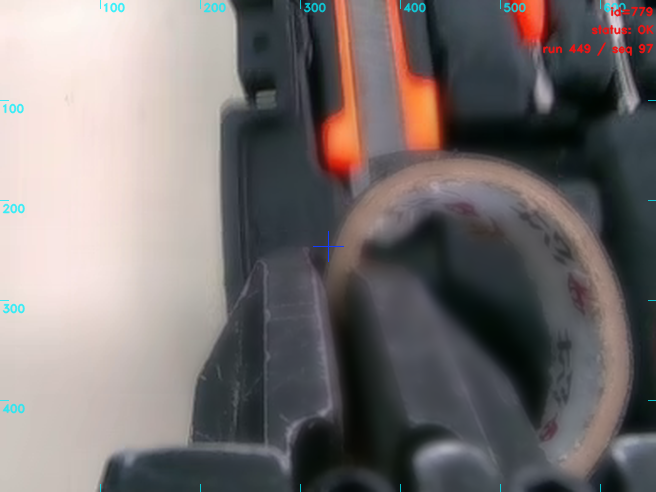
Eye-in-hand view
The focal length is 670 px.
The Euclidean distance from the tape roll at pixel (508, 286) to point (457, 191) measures 0.037 m.
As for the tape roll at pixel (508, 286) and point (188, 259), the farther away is point (188, 259).
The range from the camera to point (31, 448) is 0.159 m.
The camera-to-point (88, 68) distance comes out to 0.204 m.
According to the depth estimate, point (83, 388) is 0.164 m from the camera.
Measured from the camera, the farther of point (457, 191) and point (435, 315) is point (457, 191).
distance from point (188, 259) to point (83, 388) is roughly 0.042 m
